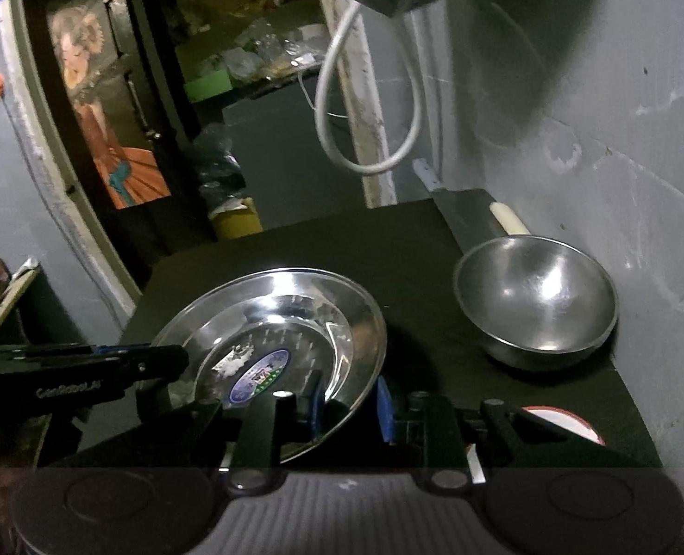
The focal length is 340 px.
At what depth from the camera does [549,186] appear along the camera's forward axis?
26.7 centimetres

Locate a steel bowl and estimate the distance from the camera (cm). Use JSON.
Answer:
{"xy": [537, 301], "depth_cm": 24.1}

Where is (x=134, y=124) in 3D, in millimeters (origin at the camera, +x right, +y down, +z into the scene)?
(-948, -713, 1246)

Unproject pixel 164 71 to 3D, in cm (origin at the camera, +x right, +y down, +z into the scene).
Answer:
(-90.7, -106.0, 134.5)

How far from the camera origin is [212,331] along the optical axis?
0.219m

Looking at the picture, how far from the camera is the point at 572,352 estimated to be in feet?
0.547

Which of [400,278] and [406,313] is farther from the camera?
[400,278]

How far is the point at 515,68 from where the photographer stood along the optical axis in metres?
0.254

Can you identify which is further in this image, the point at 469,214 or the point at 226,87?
the point at 226,87

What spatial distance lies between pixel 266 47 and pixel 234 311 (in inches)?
71.72

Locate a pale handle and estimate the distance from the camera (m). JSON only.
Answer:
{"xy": [509, 218], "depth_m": 0.338}

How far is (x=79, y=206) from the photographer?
0.673m

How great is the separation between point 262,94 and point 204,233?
88.3 cm

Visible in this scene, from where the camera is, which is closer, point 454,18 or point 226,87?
point 454,18

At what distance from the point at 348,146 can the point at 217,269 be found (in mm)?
741

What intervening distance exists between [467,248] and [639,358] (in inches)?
8.12

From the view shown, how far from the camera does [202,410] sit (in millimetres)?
81

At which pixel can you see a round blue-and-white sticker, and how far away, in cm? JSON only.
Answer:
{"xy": [259, 375], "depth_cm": 19.4}

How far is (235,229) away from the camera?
1655 millimetres

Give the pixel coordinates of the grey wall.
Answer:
(623, 114)

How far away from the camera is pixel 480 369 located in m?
0.233
